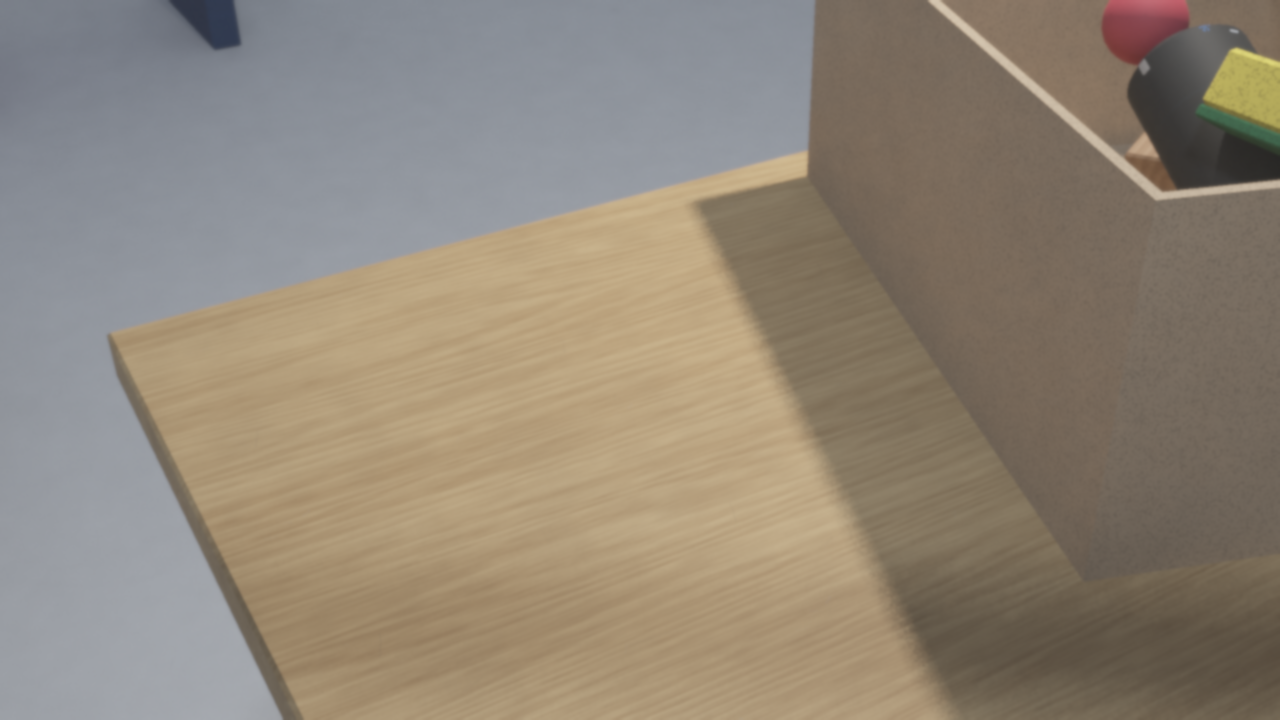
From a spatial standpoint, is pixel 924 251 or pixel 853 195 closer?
pixel 924 251

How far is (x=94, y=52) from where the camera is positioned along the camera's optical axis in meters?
3.047

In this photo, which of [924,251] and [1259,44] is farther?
[1259,44]

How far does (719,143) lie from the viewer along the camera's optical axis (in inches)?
101.51

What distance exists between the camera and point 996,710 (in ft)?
1.708

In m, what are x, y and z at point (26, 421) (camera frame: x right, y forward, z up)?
(-0.795, 1.858, -0.080)

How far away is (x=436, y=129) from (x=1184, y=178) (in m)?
2.095

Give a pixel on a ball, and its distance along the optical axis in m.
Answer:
(1141, 26), 0.717 m

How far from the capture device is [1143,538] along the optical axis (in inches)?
22.55

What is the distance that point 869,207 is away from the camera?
0.796 m

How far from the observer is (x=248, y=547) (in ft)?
1.993

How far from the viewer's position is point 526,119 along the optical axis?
269.0 cm

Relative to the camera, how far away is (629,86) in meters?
2.824

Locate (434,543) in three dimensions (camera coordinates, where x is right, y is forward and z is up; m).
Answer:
(-0.087, 0.608, -0.078)

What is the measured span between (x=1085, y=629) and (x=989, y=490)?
9.1 cm

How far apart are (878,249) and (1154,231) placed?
0.973 feet

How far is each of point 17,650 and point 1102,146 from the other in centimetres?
132.3

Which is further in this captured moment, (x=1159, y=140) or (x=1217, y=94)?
(x=1159, y=140)
